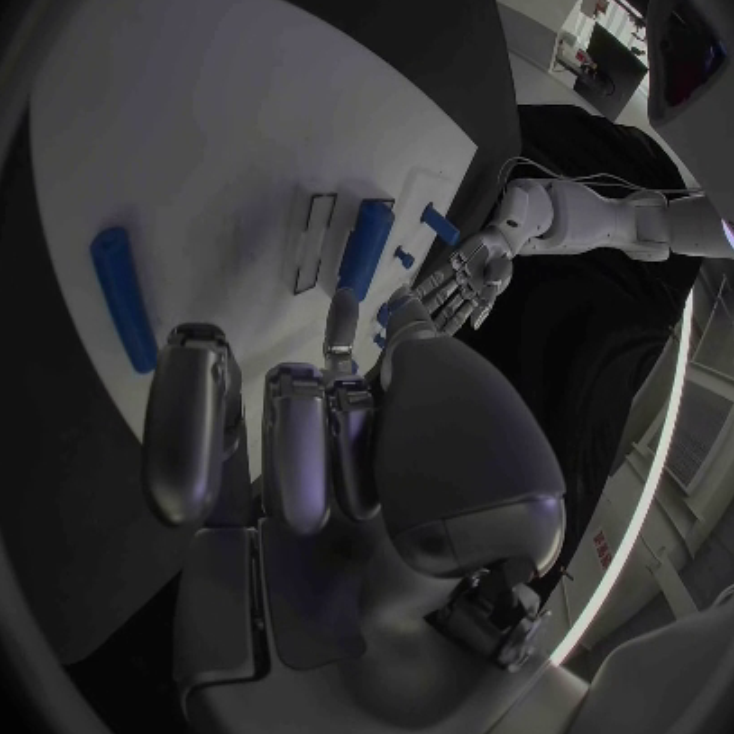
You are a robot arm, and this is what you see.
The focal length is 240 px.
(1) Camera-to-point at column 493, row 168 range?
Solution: 42.2 centimetres
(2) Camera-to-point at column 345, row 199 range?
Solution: 15.5 centimetres
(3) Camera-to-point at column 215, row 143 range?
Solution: 7.0 centimetres
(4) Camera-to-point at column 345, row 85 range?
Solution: 9.1 centimetres
